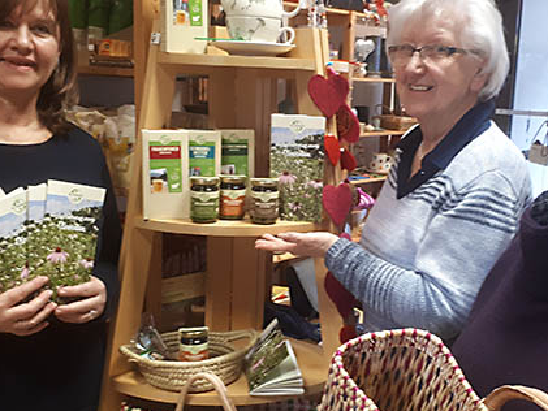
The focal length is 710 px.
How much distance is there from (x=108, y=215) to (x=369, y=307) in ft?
2.17

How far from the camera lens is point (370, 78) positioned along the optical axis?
4883mm

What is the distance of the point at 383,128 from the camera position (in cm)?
527

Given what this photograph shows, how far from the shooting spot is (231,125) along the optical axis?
183 centimetres

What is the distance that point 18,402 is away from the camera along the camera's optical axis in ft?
4.78

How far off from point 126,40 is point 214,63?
1.96ft

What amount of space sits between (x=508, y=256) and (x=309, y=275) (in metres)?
0.98

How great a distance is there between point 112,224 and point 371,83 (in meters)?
4.11

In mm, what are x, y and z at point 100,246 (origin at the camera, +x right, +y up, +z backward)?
(-408, -98, -1699)

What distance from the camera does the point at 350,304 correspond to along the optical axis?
1692 millimetres

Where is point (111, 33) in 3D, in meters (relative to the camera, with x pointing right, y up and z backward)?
(-0.46, 0.49, -2.05)

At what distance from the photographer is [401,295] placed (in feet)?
4.58

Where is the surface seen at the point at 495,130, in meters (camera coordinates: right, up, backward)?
(0.49, 0.17, -1.56)

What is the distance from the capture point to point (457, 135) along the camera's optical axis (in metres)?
1.52

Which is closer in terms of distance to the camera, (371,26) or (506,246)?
(506,246)

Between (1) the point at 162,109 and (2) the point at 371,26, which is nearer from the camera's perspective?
(1) the point at 162,109

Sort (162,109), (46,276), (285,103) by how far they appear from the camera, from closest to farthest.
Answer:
(46,276) → (162,109) → (285,103)

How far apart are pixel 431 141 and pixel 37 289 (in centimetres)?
91

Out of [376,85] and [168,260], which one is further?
[376,85]

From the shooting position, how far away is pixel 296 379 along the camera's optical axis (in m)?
1.59

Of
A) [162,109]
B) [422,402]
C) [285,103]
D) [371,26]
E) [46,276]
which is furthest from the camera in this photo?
[371,26]

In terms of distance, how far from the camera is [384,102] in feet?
18.2

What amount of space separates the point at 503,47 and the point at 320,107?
439 mm
